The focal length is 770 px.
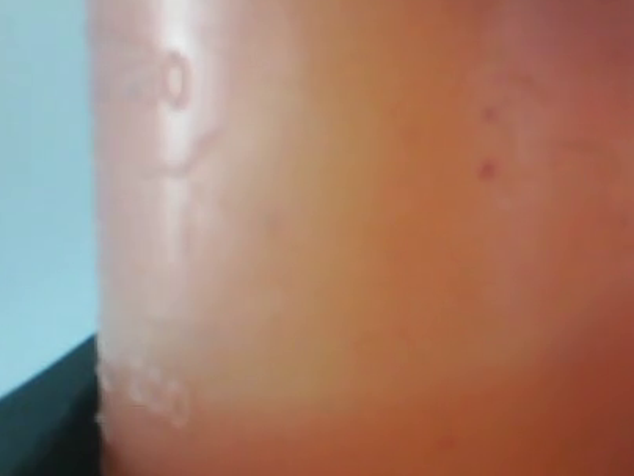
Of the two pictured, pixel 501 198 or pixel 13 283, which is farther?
pixel 13 283

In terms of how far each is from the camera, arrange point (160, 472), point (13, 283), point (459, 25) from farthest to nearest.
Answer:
1. point (13, 283)
2. point (160, 472)
3. point (459, 25)

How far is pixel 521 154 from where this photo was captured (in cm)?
6.5

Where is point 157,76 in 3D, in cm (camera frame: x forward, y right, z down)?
(7.1, -1.4, -1.5)

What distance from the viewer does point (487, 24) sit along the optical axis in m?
0.062

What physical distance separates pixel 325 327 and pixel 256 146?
17mm

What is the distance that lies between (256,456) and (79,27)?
1.052 feet

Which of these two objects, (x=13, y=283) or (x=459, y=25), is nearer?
(x=459, y=25)

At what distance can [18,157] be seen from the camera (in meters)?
0.351

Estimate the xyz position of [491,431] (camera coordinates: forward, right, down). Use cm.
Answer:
(7.3, 1.6, 1.8)

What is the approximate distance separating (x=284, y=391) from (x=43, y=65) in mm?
317

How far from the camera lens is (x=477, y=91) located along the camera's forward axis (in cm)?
6.3

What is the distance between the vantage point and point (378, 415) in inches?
2.84

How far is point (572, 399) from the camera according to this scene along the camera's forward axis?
0.240ft

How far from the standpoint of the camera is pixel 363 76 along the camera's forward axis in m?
0.063

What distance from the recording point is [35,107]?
0.352 meters

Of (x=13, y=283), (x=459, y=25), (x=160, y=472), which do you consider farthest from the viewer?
(x=13, y=283)

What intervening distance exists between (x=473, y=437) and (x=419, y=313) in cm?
1.3

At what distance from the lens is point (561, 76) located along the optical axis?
0.208 feet

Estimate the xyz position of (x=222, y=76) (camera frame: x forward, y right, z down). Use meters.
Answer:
(0.067, -0.008, -0.014)

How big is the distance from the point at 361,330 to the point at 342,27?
27 millimetres
